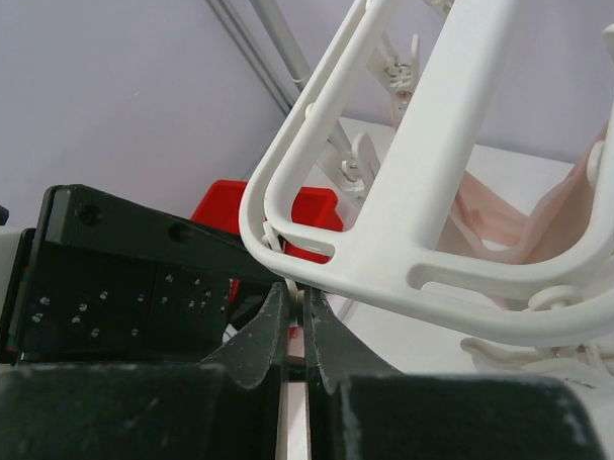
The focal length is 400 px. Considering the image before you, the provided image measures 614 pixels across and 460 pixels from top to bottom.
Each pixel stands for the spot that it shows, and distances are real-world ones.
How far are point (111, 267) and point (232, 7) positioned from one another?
762 millimetres

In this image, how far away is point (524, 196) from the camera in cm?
53.1

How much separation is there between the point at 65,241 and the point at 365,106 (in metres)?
0.692

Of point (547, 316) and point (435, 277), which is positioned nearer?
point (547, 316)

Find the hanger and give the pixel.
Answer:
(441,163)

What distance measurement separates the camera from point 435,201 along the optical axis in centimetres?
12.3

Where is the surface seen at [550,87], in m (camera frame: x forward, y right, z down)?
(0.464, 0.288, -0.169)

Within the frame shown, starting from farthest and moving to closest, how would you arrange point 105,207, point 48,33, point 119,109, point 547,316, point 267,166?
point 119,109 → point 48,33 → point 267,166 → point 105,207 → point 547,316

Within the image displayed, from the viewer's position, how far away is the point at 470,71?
0.140m

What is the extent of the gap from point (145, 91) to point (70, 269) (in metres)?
0.704

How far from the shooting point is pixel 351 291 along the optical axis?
12.1 cm

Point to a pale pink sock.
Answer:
(497, 216)

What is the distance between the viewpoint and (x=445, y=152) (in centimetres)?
12.9

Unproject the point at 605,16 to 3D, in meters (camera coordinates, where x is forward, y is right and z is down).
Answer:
(0.369, 0.279, -0.200)

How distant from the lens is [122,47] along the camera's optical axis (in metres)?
0.696

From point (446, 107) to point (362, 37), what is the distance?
7.1 centimetres

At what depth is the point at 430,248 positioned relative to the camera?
0.118 metres

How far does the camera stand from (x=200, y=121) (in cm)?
83.7

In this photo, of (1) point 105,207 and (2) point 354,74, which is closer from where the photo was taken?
(1) point 105,207
